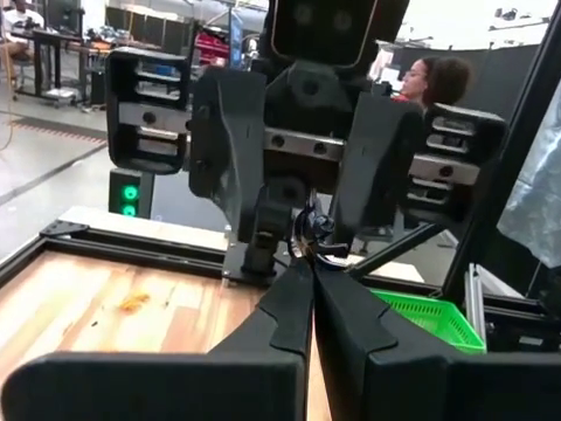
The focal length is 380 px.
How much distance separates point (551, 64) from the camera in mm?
544

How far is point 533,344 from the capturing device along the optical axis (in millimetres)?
715

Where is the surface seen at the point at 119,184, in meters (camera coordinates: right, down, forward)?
(-0.895, -0.146, 2.103)

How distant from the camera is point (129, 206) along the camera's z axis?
83.11 inches

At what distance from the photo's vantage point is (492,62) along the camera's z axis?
3181 millimetres

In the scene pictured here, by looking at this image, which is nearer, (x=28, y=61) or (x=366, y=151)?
(x=366, y=151)

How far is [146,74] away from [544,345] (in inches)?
33.39

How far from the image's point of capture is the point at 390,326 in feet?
0.219

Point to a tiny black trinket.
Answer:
(306,237)

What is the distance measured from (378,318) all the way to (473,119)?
0.455ft

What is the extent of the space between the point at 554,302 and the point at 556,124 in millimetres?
2124

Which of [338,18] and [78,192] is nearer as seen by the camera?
[338,18]

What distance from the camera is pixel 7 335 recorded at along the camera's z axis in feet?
1.505

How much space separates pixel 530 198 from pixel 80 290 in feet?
8.891

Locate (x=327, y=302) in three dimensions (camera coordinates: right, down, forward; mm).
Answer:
(10, 20, 82)

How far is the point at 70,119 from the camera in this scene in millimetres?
4790

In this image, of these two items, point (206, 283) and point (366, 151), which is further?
point (206, 283)

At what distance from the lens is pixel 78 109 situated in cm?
530.7
